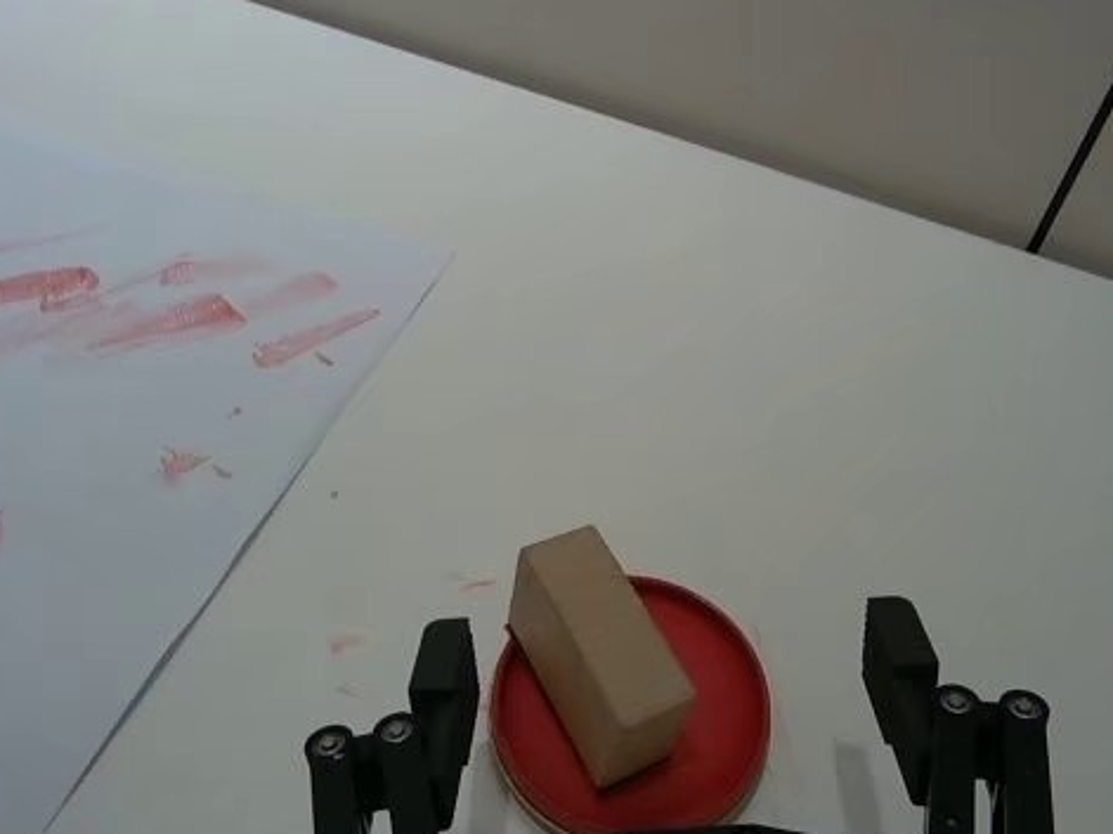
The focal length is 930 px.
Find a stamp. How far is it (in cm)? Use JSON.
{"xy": [596, 653], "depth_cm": 19.6}
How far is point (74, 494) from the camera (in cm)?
24.4
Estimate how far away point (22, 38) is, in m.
0.378
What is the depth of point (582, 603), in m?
0.204
